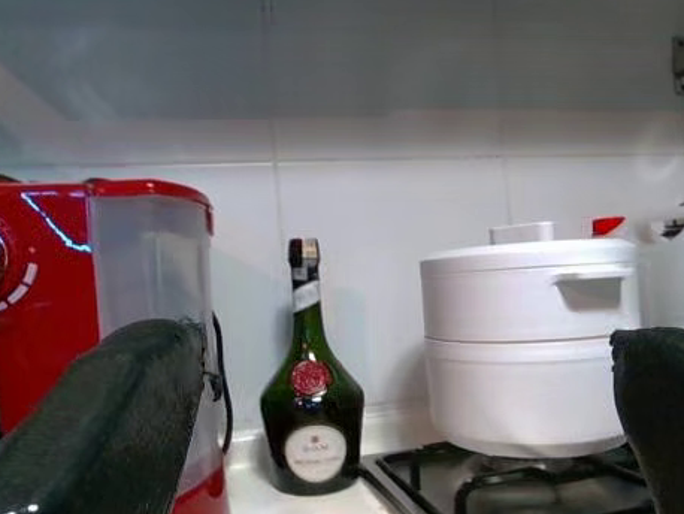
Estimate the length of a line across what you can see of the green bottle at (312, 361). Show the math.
True size ≈ 23.5 cm
Edge pixels: (312, 238), (312, 490)
Size in the image = 490 - 238 = 252 px
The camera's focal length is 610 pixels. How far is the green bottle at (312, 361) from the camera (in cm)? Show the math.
Distance from the camera = focal length × true size / size in the image = 610 × 23.5 / 252 = 56.9 cm
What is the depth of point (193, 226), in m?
0.465
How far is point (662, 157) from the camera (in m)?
0.810
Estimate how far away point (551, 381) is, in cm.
46.6
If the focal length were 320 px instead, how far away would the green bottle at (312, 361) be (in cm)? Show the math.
Distance from the camera = focal length × true size / size in the image = 320 × 23.5 / 252 = 29.8 cm
